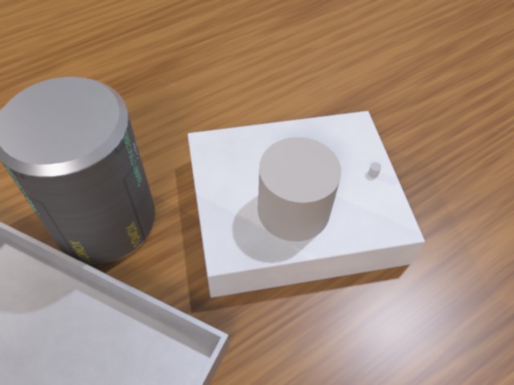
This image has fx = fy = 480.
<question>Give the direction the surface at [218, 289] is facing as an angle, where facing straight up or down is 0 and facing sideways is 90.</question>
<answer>90 degrees</answer>
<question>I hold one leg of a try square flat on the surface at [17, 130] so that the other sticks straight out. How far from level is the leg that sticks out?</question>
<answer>90 degrees</answer>
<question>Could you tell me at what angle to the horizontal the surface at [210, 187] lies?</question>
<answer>0 degrees</answer>
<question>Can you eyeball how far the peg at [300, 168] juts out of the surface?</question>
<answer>0.05 m</answer>
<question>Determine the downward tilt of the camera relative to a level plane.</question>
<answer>55 degrees</answer>
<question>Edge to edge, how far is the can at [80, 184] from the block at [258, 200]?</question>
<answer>0.03 m</answer>
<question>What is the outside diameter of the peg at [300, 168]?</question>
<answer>0.05 m</answer>
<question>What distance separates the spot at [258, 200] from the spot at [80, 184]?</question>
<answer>0.11 m</answer>
